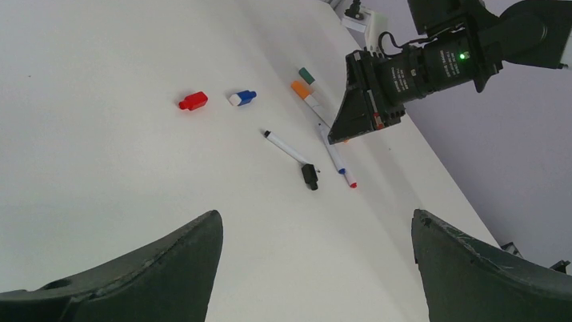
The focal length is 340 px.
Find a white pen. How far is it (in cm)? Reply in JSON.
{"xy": [277, 141], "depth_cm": 42.6}
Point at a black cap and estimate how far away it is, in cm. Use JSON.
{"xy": [310, 175], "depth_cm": 42.4}
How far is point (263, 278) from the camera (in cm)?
31.7
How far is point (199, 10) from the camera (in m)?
0.48
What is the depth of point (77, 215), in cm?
24.8
